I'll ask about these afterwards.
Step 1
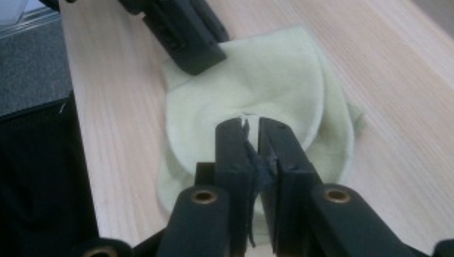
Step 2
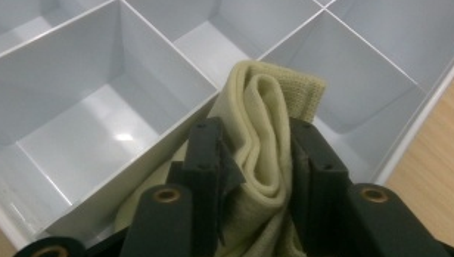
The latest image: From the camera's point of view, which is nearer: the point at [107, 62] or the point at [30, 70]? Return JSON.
{"answer": "point at [30, 70]"}
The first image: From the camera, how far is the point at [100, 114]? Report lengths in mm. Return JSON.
{"answer_mm": 174}
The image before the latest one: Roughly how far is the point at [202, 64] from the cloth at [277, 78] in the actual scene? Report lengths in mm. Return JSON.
{"answer_mm": 40}
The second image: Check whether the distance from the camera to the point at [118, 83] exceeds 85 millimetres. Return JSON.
{"answer": true}
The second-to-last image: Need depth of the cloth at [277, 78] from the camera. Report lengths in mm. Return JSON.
{"answer_mm": 144}
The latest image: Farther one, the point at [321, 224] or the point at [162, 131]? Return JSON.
{"answer": "point at [162, 131]"}
